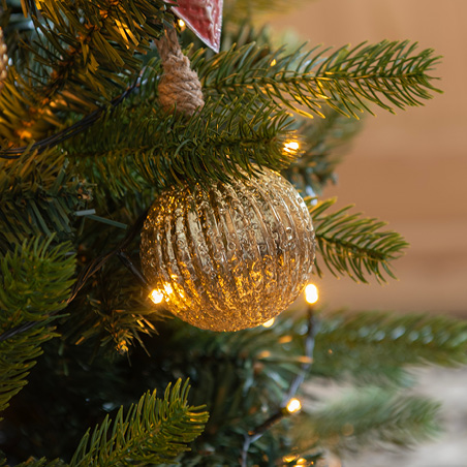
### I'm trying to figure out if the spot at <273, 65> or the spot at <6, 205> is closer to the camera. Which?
Looking at the spot at <273, 65> and the spot at <6, 205>, the camera sits closer to the spot at <6, 205>.

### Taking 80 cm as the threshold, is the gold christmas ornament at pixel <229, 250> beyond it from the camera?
No.

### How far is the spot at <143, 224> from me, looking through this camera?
Relative to the camera, the spot at <143, 224> sits at a depth of 42.4 cm.

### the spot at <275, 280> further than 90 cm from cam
No.

